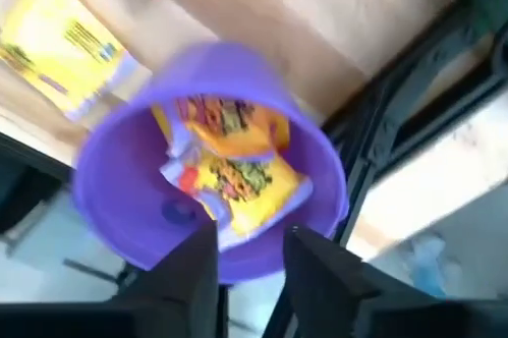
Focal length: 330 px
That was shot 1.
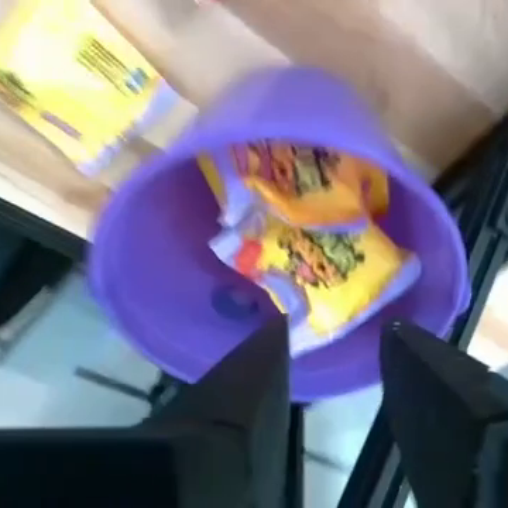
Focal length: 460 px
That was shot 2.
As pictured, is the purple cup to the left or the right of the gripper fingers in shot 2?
left

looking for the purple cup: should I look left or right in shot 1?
left

